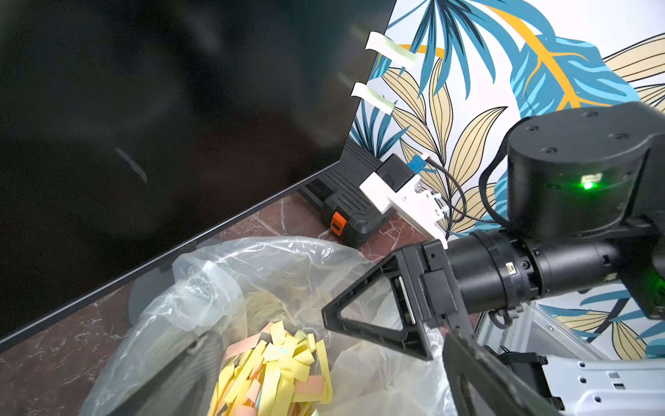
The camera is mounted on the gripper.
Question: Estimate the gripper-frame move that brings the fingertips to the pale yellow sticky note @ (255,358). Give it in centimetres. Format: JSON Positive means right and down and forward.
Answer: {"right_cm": -9.0, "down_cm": 18.3, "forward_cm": 10.5}

